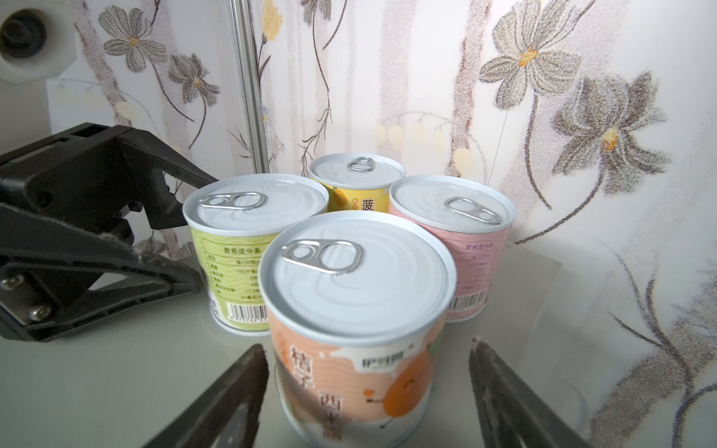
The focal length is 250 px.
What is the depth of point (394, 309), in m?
0.082
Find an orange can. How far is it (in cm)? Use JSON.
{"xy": [357, 279], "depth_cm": 9.3}
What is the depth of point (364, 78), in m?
0.421
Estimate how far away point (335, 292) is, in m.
0.087
